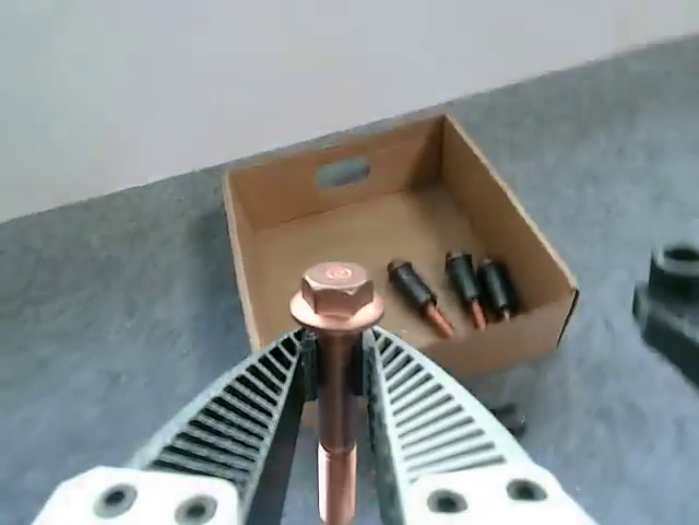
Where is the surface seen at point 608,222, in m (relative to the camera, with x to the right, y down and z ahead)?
(0.204, -0.031, 0.388)

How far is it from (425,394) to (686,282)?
99mm

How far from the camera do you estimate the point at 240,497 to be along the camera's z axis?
7.6 centimetres

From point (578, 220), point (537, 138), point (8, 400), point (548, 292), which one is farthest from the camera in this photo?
point (537, 138)

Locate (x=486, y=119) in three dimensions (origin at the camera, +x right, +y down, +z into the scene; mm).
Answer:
(138, -142, 495)

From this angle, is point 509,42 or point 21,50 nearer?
point 21,50

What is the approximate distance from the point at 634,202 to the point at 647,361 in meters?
0.147

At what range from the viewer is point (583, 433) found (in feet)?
0.941

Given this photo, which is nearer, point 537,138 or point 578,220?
point 578,220

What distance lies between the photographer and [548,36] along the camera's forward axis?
49.0 centimetres

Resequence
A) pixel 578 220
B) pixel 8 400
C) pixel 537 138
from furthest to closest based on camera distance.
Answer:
pixel 537 138 → pixel 578 220 → pixel 8 400

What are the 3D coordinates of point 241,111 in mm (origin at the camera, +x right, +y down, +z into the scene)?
(-99, -139, 457)

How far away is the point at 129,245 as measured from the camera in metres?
0.440

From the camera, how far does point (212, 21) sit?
39.5 cm

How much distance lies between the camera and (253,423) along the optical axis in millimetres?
95

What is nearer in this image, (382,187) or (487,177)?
(487,177)

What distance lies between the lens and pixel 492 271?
343mm

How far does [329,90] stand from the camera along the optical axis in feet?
1.527

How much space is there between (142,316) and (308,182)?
16.8 cm

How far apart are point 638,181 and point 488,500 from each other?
0.420 meters

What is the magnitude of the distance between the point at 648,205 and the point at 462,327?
194 millimetres

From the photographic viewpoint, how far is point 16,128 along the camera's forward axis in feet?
1.347

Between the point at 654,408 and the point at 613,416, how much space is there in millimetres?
25
